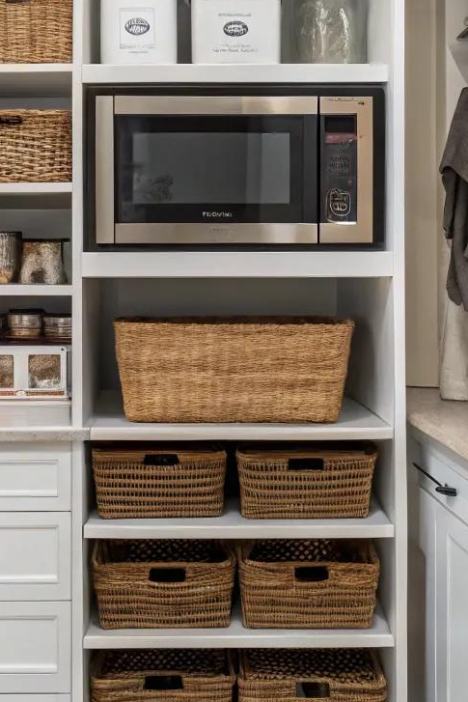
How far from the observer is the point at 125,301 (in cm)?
261

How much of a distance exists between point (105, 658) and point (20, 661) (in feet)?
0.73

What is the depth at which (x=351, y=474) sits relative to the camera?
2.20m

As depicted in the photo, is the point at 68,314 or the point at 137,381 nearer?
the point at 137,381

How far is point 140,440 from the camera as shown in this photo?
2265 millimetres

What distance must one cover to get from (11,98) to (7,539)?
1.20m

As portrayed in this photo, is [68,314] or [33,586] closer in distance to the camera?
[33,586]

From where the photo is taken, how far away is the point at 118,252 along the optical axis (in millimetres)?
2118

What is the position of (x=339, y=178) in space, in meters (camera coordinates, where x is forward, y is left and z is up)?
(2.11, -0.24, 0.39)

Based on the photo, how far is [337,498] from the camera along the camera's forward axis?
221 centimetres

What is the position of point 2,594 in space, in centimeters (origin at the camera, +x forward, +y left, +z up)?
(217, 53, -55)

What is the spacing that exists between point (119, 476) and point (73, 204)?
64cm

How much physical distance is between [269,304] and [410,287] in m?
0.41

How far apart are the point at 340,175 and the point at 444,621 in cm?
103

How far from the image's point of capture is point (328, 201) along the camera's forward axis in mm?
2112

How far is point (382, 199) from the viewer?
7.06 ft

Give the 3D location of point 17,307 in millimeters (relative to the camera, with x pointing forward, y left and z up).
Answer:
(2594, 608, 124)

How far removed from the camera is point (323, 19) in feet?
7.32

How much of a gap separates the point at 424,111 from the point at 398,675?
1.48 meters

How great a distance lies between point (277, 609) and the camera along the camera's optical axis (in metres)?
2.23
